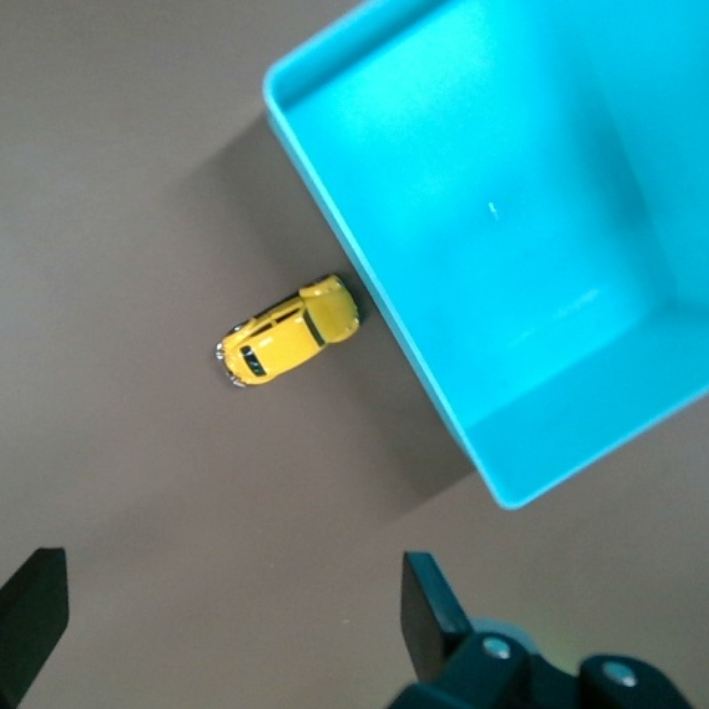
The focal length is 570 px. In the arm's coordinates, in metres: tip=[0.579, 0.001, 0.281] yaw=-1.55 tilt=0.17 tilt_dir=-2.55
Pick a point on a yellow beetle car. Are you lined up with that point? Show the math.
Yellow beetle car: at (276, 340)
Spot straight below the gripper: (225, 345)
Offset right in the image ≈ 0.036 m
Offset up in the image ≈ 0.007 m
Image right, in the arm's axes = (cos(yaw), sin(yaw)) = (cos(-1.55), sin(-1.55)) = (0.021, -1.000)
Image up, in the arm's axes = (-sin(yaw), cos(yaw)) = (1.000, 0.021)
Move = offset right × image right + offset up × image up = 0.036 × (0.021, -1.000) + 0.007 × (1.000, 0.021) = (0.008, -0.036) m
Target = tip + move = (0.579, 0.001) + (0.008, -0.036) = (0.587, -0.035) m
Length of the move = √(0.008² + (-0.036)²) = 0.037 m
Lined up (within 0.02 m)? 0.037 ≥ 0.02, so no
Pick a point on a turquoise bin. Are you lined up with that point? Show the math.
Turquoise bin: at (522, 169)
Spot straight below the gripper: (225, 345)
Offset right in the image ≈ 0.227 m
Offset up in the image ≈ 0.124 m
Image right, in the arm's axes = (cos(yaw), sin(yaw)) = (cos(-1.55), sin(-1.55)) = (0.021, -1.000)
Image up, in the arm's axes = (-sin(yaw), cos(yaw)) = (1.000, 0.021)
Move = offset right × image right + offset up × image up = 0.227 × (0.021, -1.000) + 0.124 × (1.000, 0.021) = (0.129, -0.224) m
Target = tip + move = (0.579, 0.001) + (0.129, -0.224) = (0.708, -0.223) m
Length of the move = √(0.129² + (-0.224)²) = 0.258 m
Lined up (within 0.02 m)? 0.258 ≥ 0.02, so no
